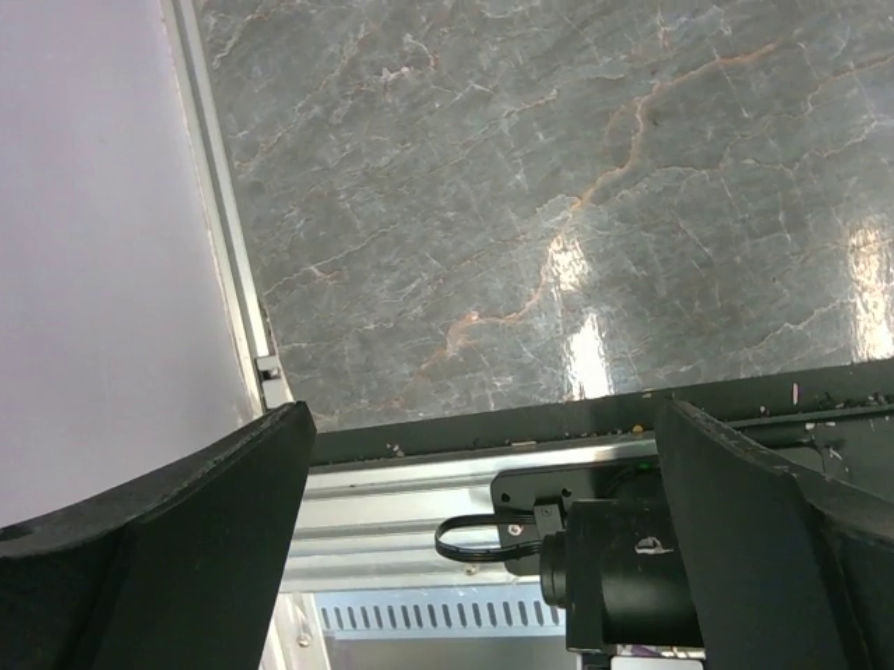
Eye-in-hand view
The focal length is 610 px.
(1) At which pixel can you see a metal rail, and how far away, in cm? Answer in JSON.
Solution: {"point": [407, 496], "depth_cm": 42.2}
